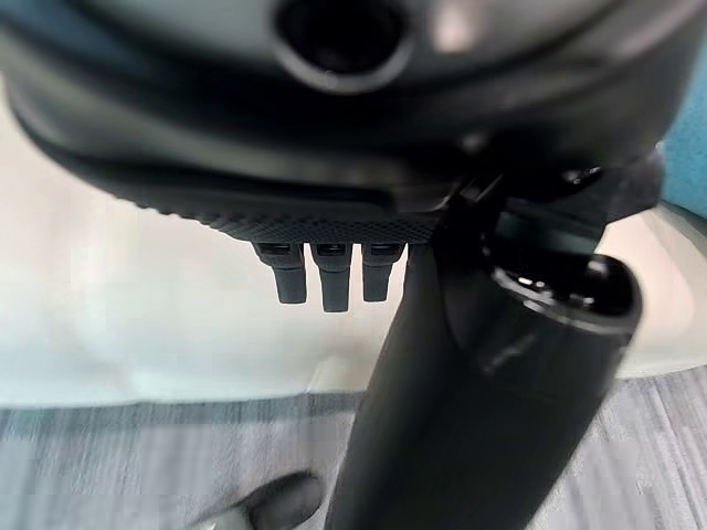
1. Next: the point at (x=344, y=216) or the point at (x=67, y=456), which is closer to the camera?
the point at (x=344, y=216)
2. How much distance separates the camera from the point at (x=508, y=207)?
6 centimeters
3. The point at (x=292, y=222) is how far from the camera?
7 centimeters
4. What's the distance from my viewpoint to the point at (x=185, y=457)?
54 centimeters
